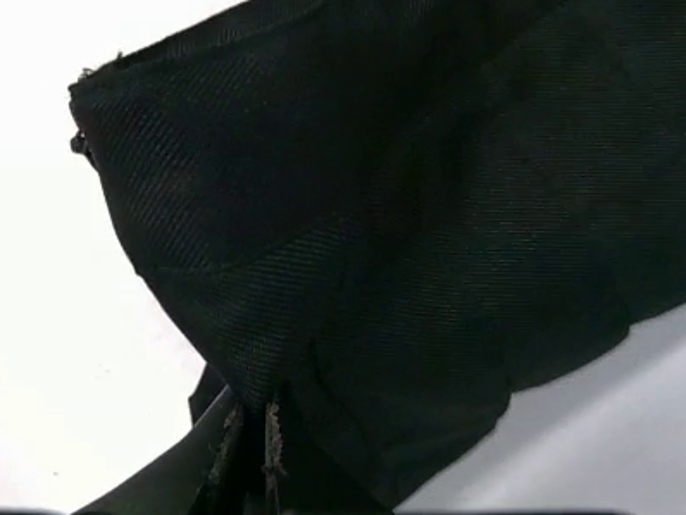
Let me know the depth of the spot at (42, 117).
Answer: 513mm.
Camera distance of the spot at (19, 19)?
Answer: 549mm.
How far from the camera would you say the spot at (37, 21) is?
Answer: 545mm.
